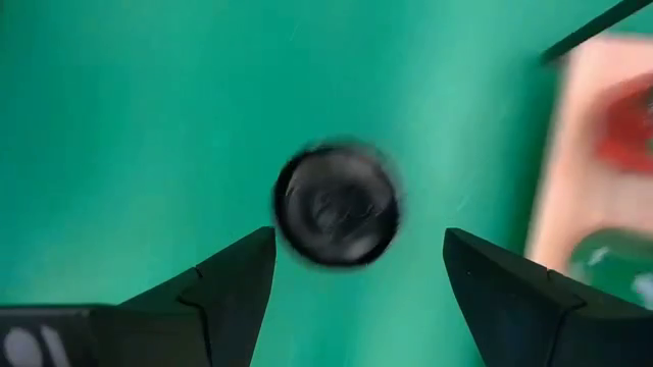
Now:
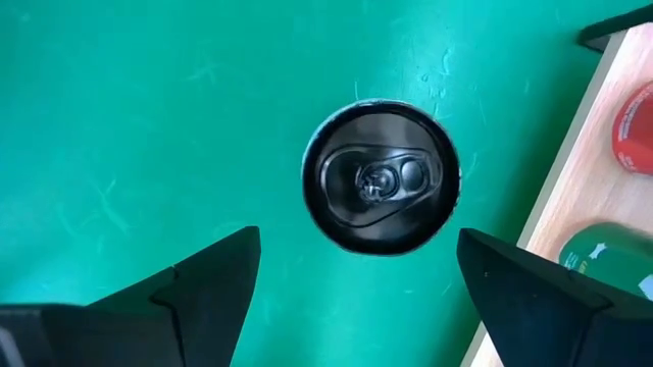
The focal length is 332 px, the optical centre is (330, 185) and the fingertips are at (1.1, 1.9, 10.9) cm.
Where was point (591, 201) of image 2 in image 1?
[590, 208]
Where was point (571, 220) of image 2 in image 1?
[575, 229]
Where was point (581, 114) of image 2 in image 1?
[553, 128]
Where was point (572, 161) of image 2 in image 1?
[559, 172]
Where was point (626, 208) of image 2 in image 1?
[629, 211]
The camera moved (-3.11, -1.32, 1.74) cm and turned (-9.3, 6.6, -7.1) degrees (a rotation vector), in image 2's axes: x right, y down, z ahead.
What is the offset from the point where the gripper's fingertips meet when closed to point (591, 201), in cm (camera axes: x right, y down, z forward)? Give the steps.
Match in image 1: (590, 208)
Lens distortion: small
Corrected for the turn = (590, 208) rotated by (9.3, -6.6, 7.1) degrees = (531, 182)
Disparity in x = 531 - 591 = -60 px
Pixels from centre = 531 - 330 = 201 px
Depth = (focal length × move right - pixels from centre × move ahead) / disparity = (332 × (-3.11) - 201 × 1.74) / (-60) = (-1032.52 - 349.74) / (-60) = -1382.26 / (-60) = 23.0 cm
Right of the camera ≈ 18.4 cm
Down from the camera ≈ 1.1 cm
Offset = (right, down, depth) - fingertips = (18.4, 1.1, 23.0) - (1.1, 1.9, 10.9) = (17.3, -0.8, 12.1) cm
Between the fingers? no
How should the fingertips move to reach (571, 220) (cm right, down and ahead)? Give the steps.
Match in image 1: (575, 229)
Lens distortion: small
Corrected for the turn = (575, 229) rotated by (9.3, -6.6, 7.1) degrees = (514, 199)
Disparity in x = 514 - 571 = -57 px
Pixels from centre = 514 - 330 = 184 px
Depth = (focal length × move right - pixels from centre × move ahead) / disparity = (332 × (-3.11) - 184 × 1.74) / (-57) = (-1032.52 - 320.16) / (-57) = -1352.68 / (-57) = 23.7 cm
Right of the camera ≈ 17.5 cm
Down from the camera ≈ 2.6 cm
Offset = (right, down, depth) - fingertips = (17.5, 2.6, 23.7) - (1.1, 1.9, 10.9) = (16.4, 0.7, 12.8) cm
Between the fingers? no
